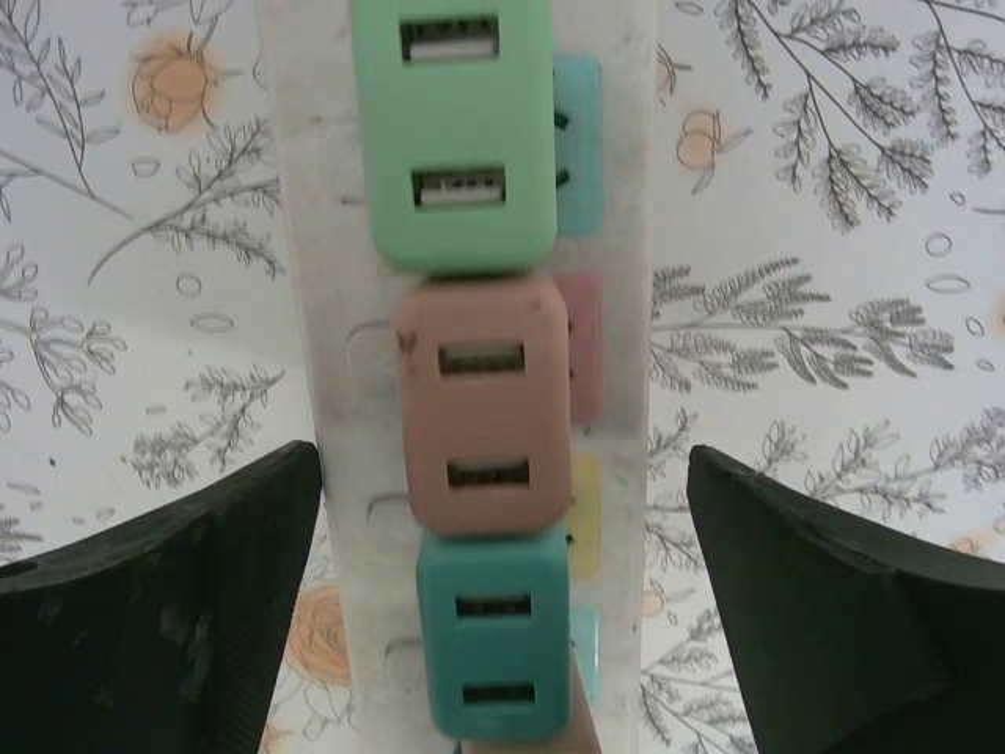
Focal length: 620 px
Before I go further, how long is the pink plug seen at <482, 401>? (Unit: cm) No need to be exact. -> I make the pink plug seen at <482, 401> about 4 centimetres.
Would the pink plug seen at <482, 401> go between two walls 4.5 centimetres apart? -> Yes.
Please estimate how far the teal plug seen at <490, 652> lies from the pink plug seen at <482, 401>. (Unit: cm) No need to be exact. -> Estimated: 5 centimetres.
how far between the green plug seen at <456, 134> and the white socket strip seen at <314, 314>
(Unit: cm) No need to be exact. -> About 6 centimetres apart.
